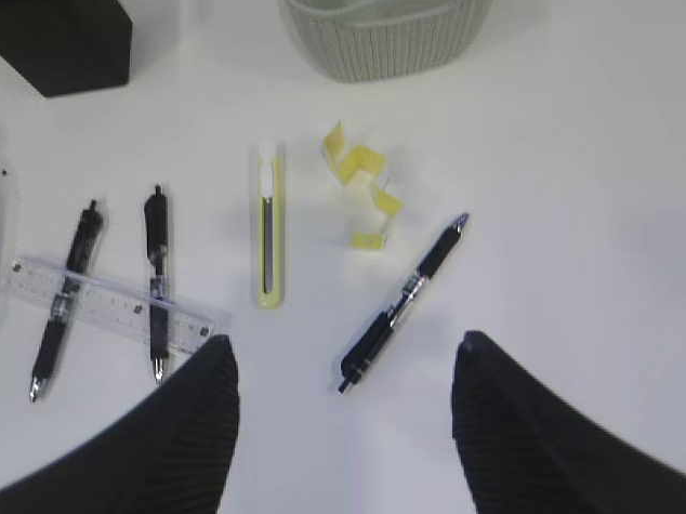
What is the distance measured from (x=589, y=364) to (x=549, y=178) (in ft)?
0.420

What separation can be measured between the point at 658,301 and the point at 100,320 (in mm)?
363

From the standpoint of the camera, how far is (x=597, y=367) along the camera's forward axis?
0.328 metres

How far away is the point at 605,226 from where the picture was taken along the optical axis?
0.355 meters

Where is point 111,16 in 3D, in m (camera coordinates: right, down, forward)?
(-0.187, -0.194, 0.427)

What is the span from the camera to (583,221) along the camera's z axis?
358 mm

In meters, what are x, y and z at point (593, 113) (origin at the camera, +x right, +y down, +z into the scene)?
(0.182, -0.104, 0.384)

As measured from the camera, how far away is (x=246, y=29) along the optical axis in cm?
45.0

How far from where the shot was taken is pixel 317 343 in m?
0.353

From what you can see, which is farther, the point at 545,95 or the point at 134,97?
the point at 134,97

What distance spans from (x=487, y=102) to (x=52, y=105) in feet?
1.167

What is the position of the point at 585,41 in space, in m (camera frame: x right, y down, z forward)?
(0.186, -0.165, 0.404)

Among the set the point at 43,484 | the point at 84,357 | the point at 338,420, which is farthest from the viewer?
the point at 84,357

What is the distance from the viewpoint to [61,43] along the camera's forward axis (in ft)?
1.275

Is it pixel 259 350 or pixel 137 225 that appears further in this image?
pixel 137 225

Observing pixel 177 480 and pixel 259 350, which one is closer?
pixel 177 480

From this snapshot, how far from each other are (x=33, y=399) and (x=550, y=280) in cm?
34.8

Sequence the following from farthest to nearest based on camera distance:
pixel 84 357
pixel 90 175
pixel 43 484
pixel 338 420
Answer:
pixel 90 175 > pixel 84 357 > pixel 338 420 > pixel 43 484

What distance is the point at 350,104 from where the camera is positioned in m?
0.411

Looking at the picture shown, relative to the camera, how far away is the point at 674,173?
36.1cm

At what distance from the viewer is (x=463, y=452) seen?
0.367ft

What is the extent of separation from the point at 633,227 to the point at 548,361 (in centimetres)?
10.8

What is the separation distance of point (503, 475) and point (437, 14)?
317mm
